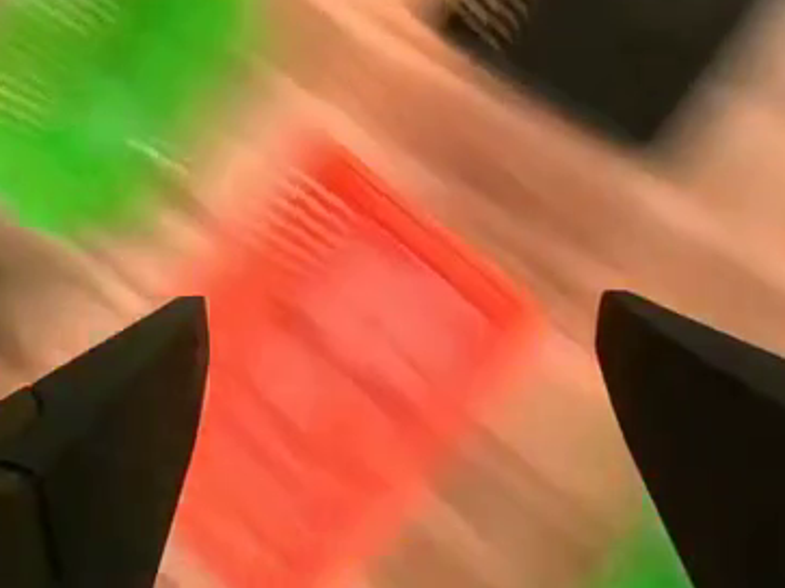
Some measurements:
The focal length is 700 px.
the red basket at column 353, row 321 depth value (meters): 0.317
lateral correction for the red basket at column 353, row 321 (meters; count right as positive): -0.007
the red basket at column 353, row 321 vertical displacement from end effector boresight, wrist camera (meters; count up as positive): -0.107
